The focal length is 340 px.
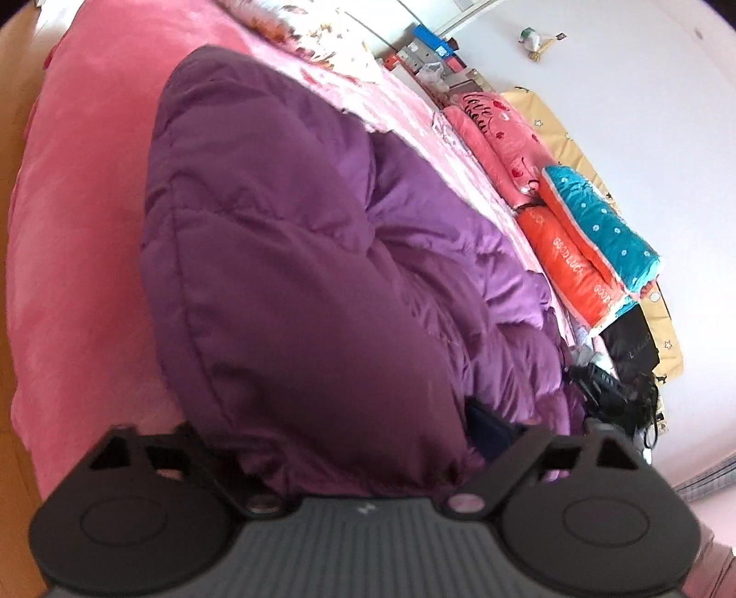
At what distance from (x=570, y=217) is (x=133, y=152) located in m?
1.371

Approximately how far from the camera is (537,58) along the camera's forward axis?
1.398m

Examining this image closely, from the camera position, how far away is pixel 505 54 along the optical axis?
152.1cm

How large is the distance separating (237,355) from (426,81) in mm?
2117

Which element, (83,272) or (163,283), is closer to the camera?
(163,283)

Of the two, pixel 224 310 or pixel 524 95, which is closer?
pixel 224 310

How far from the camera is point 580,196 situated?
108.2cm

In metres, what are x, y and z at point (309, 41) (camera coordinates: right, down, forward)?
(-0.077, -0.386, 0.353)

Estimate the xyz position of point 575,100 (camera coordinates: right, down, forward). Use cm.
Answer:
(119.3, -125.1, 136.7)

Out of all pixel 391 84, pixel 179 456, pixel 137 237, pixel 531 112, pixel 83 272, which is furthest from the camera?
pixel 531 112

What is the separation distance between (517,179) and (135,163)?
4.613 feet

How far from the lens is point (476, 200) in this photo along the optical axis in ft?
2.627

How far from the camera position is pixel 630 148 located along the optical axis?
1.252 m

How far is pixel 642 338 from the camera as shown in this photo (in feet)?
3.839

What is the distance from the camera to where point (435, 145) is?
79.0 cm

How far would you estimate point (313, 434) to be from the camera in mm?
80

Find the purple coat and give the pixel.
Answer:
(285, 258)

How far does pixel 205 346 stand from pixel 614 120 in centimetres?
214.9
